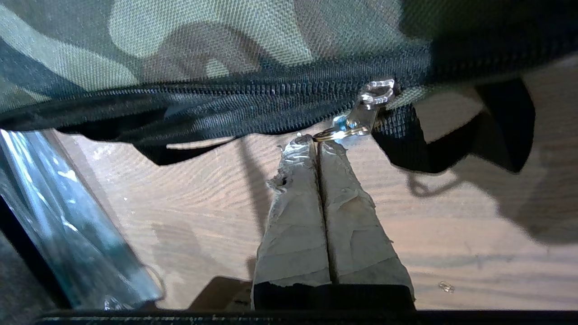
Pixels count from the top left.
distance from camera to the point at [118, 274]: 52 centimeters
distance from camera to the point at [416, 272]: 29 centimeters
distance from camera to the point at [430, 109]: 22 centimeters
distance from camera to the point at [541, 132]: 20 centimeters
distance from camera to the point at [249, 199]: 34 centimeters
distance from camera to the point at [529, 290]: 25 centimeters
